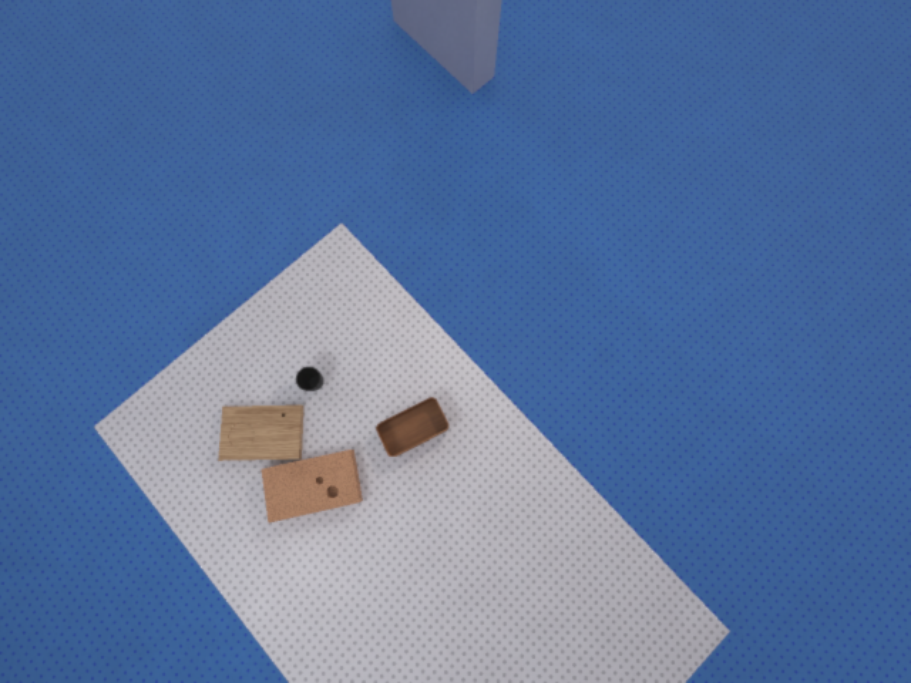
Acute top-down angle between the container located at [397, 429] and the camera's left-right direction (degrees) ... 27
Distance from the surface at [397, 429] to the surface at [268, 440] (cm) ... 26.2
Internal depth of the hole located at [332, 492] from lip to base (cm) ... 1.8
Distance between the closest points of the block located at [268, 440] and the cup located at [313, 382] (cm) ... 3.3
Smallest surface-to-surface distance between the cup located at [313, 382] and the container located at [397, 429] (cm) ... 14.1
